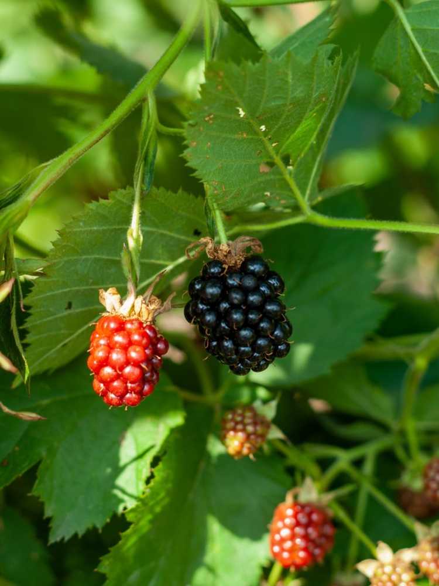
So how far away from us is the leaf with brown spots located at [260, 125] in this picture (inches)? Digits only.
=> 8.4
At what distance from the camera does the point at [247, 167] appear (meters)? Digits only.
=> 0.221
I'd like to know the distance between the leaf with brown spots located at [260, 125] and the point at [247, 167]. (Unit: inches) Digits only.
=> 0.4
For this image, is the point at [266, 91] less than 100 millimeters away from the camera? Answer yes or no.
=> no
